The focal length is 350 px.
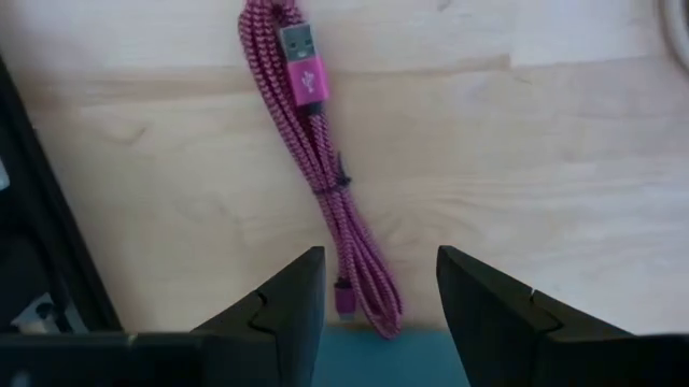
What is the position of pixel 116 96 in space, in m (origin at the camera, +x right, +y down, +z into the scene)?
(-0.105, -0.046, 0.157)

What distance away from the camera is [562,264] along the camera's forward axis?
0.652 feet

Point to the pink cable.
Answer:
(322, 171)

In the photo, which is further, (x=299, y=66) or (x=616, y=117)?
(x=616, y=117)

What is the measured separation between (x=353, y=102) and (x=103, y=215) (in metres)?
0.143

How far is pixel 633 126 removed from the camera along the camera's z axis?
0.542 ft

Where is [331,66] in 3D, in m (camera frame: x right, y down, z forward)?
(-0.007, -0.058, 0.153)

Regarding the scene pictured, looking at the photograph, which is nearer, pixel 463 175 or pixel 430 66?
pixel 430 66

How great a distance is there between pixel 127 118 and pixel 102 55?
0.028 meters

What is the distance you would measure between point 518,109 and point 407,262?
0.319ft

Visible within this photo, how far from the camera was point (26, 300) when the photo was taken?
0.135 metres

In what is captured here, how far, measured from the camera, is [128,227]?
0.611 feet

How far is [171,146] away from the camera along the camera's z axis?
168 millimetres

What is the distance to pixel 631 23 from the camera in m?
0.146

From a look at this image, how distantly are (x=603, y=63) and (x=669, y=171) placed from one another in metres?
0.071

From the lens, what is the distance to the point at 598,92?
0.158m

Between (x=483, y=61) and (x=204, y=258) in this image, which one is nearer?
(x=483, y=61)

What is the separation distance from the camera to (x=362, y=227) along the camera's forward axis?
175 mm
